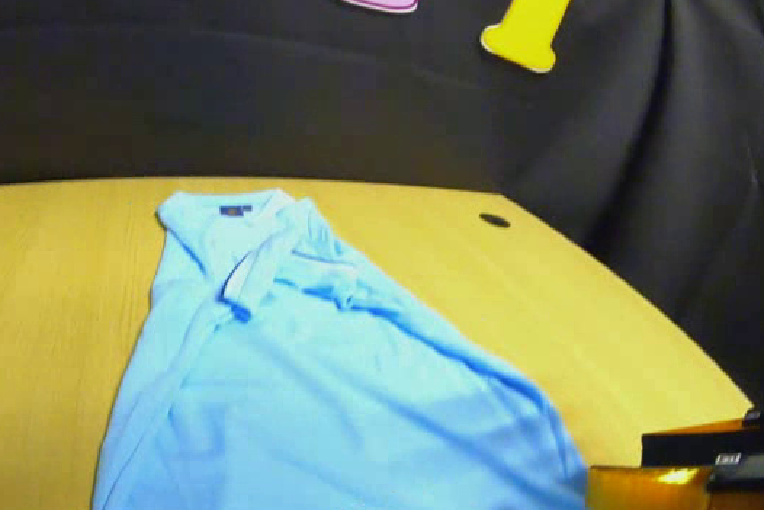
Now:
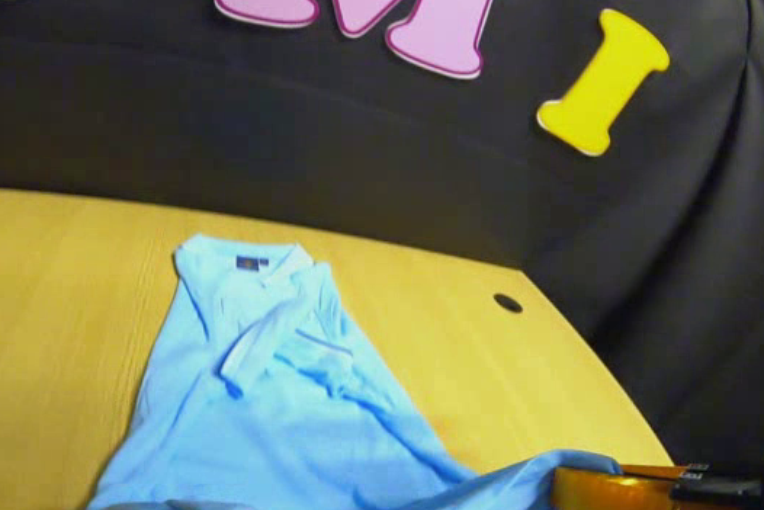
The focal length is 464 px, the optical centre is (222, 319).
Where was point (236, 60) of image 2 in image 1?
[186, 21]
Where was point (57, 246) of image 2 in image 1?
[39, 222]
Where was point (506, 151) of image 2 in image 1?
[459, 77]
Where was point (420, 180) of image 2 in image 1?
[383, 117]
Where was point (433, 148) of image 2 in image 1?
[389, 84]
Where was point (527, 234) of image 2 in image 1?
[498, 155]
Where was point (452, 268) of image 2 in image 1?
[431, 196]
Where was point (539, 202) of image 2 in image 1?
[502, 126]
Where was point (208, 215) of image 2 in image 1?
[185, 178]
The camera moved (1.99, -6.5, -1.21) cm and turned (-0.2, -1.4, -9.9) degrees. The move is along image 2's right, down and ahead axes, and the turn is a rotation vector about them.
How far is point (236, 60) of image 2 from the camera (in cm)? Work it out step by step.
In image 1: (186, 21)
Lens distortion: too large to triangulate
Estimated depth ≈ 45.6 cm
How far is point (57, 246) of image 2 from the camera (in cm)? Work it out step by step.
In image 1: (39, 222)
Lens distortion: too large to triangulate
Estimated depth ≈ 51.4 cm
